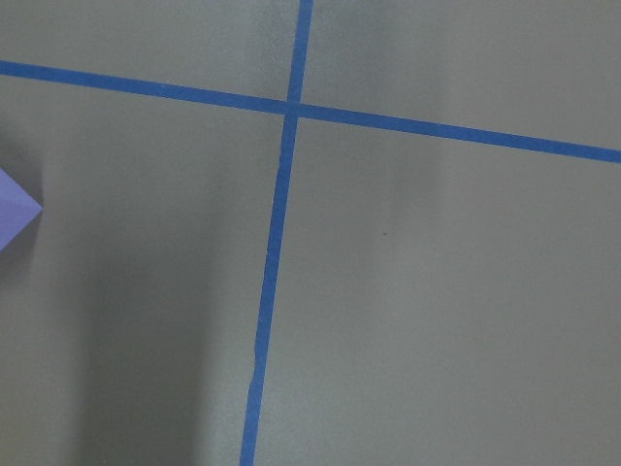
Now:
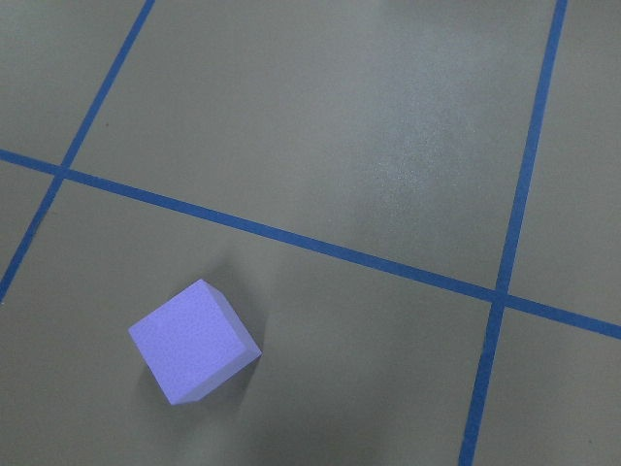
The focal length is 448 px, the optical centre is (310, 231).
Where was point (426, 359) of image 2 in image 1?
[223, 184]
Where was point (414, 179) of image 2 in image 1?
out of view
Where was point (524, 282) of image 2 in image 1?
[315, 90]
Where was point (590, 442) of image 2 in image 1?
[384, 233]
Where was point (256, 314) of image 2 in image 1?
[28, 166]
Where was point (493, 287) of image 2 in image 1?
[285, 99]
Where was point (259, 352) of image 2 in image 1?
[39, 207]
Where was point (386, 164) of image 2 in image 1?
out of view
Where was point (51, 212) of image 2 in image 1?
out of view
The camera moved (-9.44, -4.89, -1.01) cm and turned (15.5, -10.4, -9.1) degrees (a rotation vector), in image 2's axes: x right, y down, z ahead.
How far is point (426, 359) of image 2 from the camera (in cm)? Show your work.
Match in image 1: (223, 184)
Lens distortion: small
Corrected for the turn = (223, 184) rotated by (-15.5, 10.4, 9.1) degrees = (304, 299)
Disparity in x = 304 - 426 = -122 px
Pixels from centre = 304 - 310 = -6 px
Depth = (focal length * move right - pixels from centre * move ahead) / disparity = (448 * (-9.44) - (-6) * (-1.01)) / (-122) = (-4229.12 - 6.06) / (-122) = -4235.18 / (-122) = 34.7 cm
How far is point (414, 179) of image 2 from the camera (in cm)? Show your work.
Match in image 1: out of view, so can't triangulate
Depth by eye ≈ 38.9 cm
